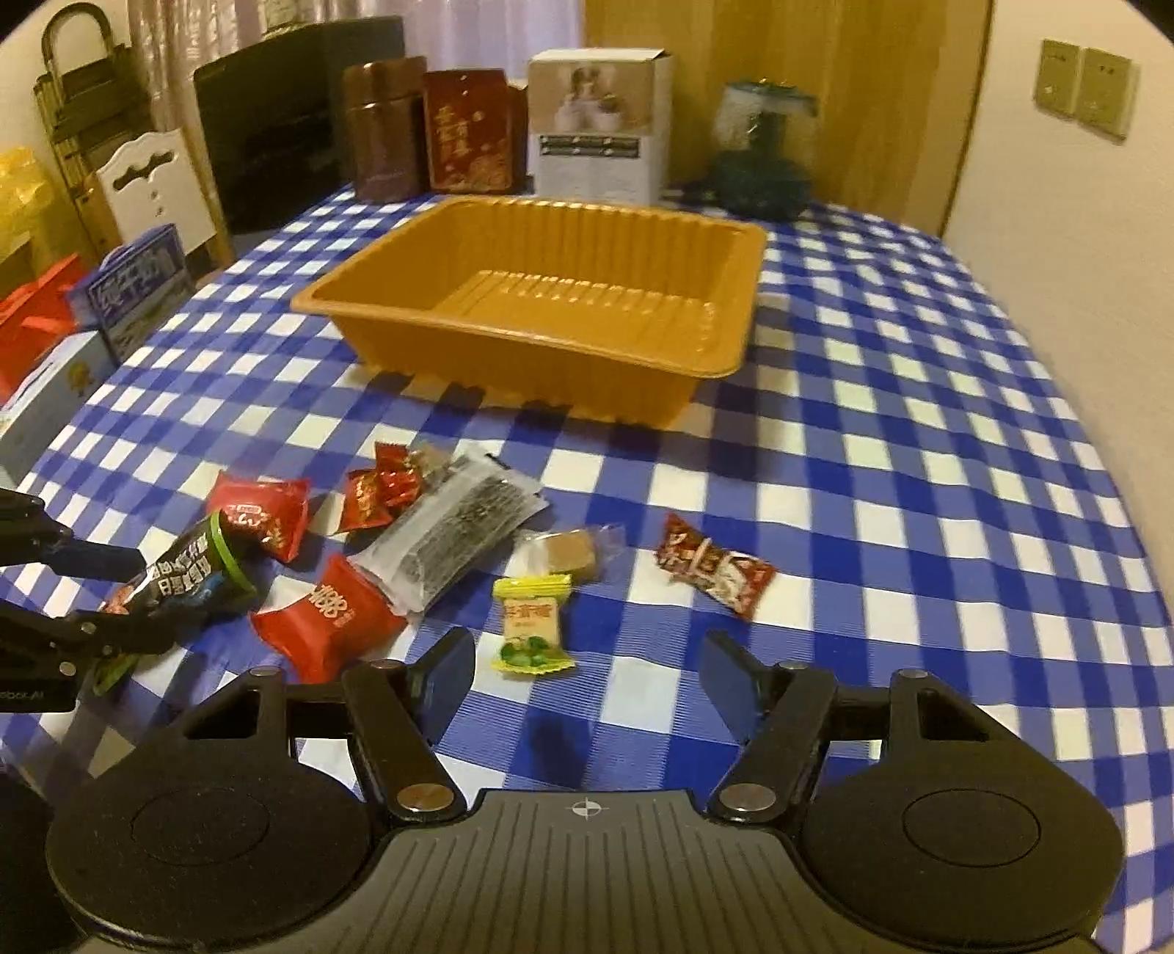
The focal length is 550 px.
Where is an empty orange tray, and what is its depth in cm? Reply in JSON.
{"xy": [551, 374], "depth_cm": 29.0}
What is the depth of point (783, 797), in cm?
5.7
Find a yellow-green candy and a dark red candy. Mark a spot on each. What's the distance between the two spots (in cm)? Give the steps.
Yellow-green candy: at (530, 621), depth ≈ 21.2 cm
Dark red candy: at (717, 564), depth ≈ 22.7 cm
Difference across the image ≈ 8.0 cm
Depth difference = 22.7 - 21.2 = 1.5 cm
Total distance = √(difference across the image² + depth difference²) = √(8.0² + 1.5²) = 8.1 cm
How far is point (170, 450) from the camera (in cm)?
29.3
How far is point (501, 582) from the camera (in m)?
0.230
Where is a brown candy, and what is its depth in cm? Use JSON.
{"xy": [566, 550], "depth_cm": 23.6}
